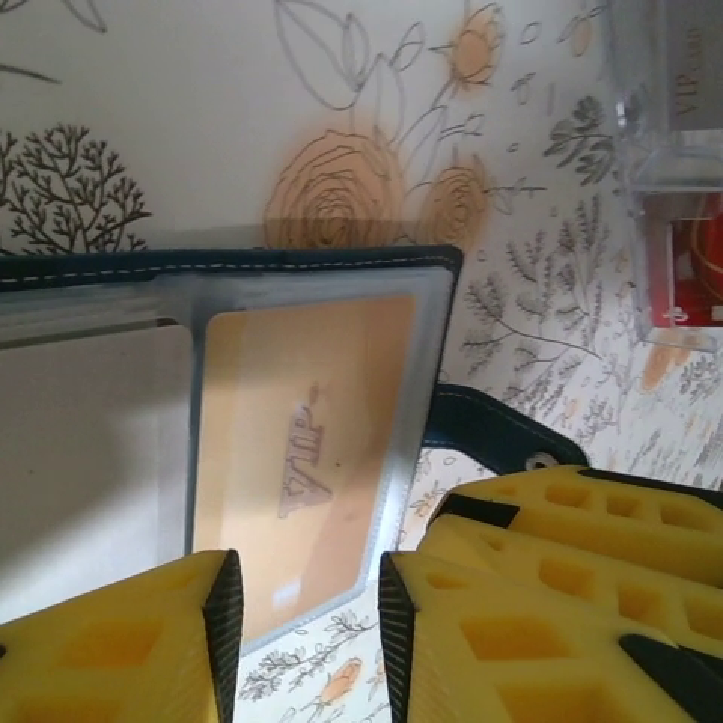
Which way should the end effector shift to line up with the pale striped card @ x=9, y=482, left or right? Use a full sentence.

Compared with the jaws, the pale striped card @ x=9, y=482 is off to the left.

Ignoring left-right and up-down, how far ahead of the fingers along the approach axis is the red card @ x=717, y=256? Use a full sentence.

Along where the gripper points, the separation between its tips and the red card @ x=717, y=256 is 153 mm.

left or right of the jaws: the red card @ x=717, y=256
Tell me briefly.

Measured against the claw, the red card @ x=717, y=256 lies right.

